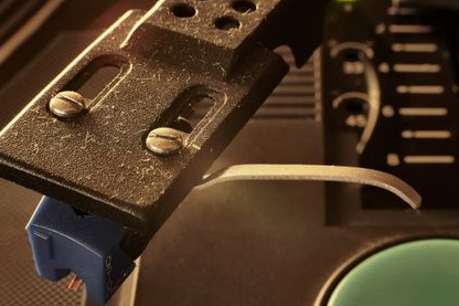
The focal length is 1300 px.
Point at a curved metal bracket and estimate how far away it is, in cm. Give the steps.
Location: (315, 175)
Edges: (204, 177), (420, 197)
Size in pixels = √((420 - 204)² + (197 - 177)²) = 217 px
Real size ≈ 2.7 cm
Distance = focal length · real size / size in pixels = 1300 · 2.7 / 217 = 16.2 cm
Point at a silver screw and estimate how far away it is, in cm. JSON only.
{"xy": [166, 140], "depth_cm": 15.6}
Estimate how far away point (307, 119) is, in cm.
19.9
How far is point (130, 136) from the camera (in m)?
0.16
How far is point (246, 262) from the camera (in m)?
0.18
